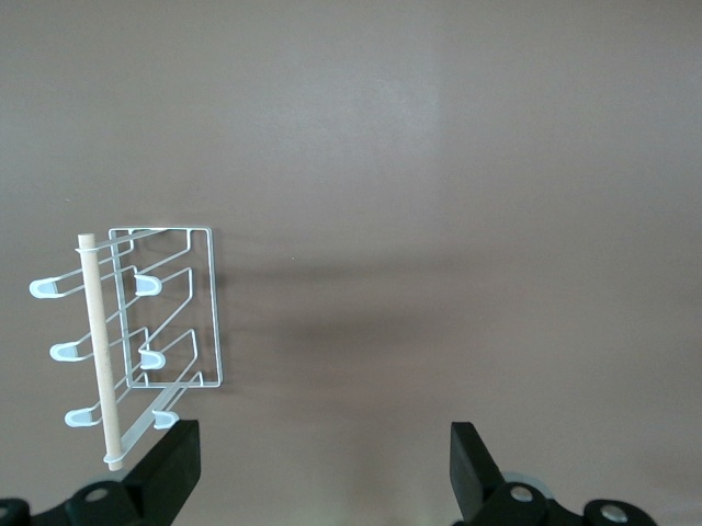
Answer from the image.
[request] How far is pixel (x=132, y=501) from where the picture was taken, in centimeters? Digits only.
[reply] 10.6
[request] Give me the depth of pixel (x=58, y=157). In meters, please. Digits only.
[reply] 0.539
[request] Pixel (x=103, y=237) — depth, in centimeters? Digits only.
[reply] 56.2
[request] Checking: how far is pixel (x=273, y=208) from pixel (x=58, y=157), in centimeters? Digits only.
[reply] 28.1
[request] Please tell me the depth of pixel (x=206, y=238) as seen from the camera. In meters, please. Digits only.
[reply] 0.564
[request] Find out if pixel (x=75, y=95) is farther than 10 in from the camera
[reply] Yep
